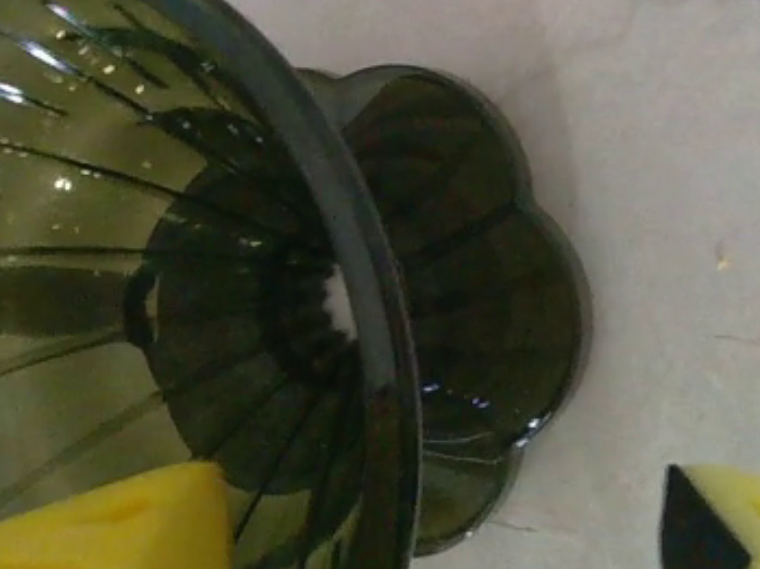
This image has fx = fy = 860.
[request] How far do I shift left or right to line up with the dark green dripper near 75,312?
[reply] 6cm to the left
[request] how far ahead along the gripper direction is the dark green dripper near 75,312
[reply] about 6cm
